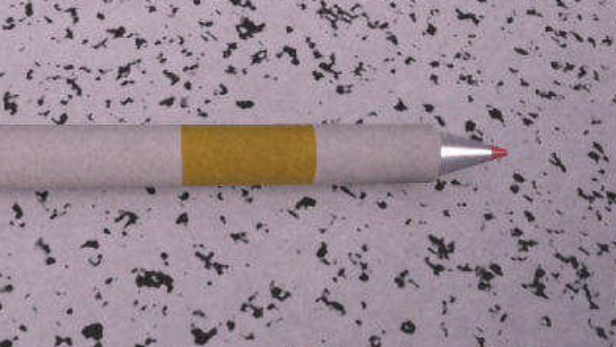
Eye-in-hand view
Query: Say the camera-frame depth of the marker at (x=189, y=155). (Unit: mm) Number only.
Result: 157
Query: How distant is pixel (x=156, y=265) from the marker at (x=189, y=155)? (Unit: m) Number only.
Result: 0.028
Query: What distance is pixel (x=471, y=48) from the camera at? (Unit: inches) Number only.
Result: 8.2
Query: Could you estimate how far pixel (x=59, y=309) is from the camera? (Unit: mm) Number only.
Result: 148
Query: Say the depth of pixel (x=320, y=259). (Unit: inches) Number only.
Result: 6.5
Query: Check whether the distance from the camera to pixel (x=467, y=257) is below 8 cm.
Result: Nope.
